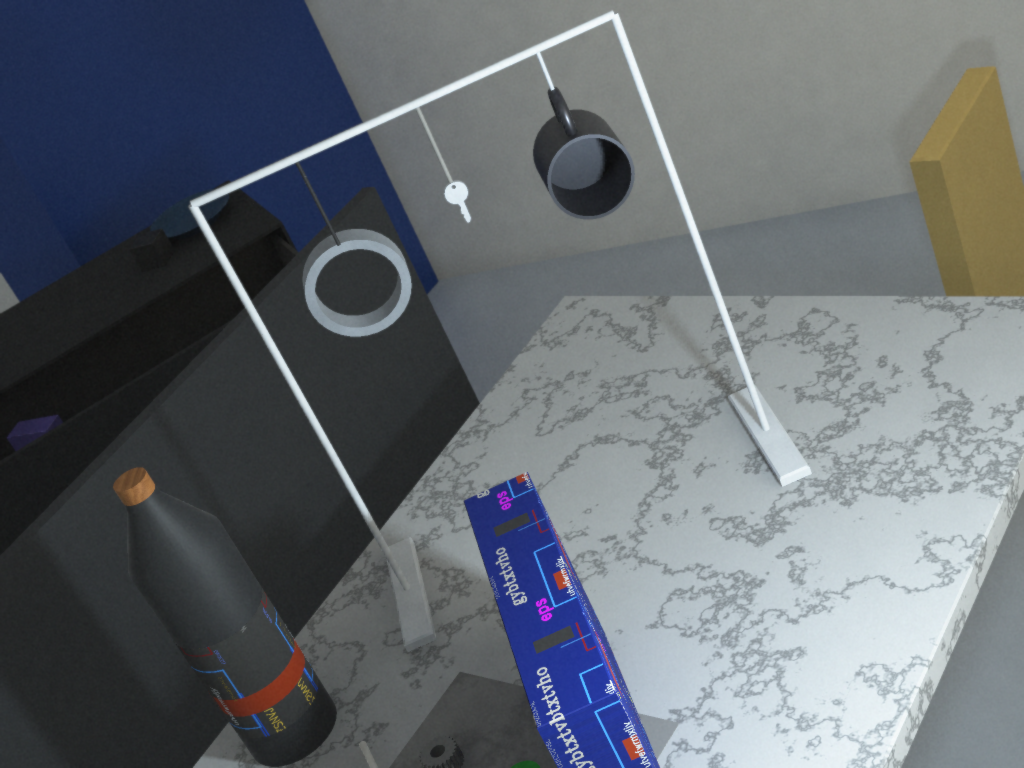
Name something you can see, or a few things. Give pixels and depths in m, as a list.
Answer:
- box (555,634): 1.131 m

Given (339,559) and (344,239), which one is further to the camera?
(339,559)

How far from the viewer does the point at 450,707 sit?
4.605ft

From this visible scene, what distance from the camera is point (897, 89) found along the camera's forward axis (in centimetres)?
337.2

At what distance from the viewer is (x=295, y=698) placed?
1400 millimetres

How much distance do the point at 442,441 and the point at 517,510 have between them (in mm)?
841

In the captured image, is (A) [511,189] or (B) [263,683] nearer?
(B) [263,683]

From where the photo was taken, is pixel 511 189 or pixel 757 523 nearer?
pixel 757 523

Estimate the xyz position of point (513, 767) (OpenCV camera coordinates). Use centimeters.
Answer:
(0.1, 28.0, 115.1)

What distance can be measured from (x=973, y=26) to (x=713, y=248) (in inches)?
29.80

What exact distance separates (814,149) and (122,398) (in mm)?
1716

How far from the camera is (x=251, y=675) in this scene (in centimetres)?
136.8

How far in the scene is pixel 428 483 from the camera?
1.70 metres

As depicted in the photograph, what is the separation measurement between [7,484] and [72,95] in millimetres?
956

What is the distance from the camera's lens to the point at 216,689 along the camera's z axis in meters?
1.38

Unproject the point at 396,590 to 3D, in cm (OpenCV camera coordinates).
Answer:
(-11.4, 20.3, 155.1)

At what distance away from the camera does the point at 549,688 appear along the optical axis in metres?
1.09

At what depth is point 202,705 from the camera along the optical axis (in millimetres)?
1784
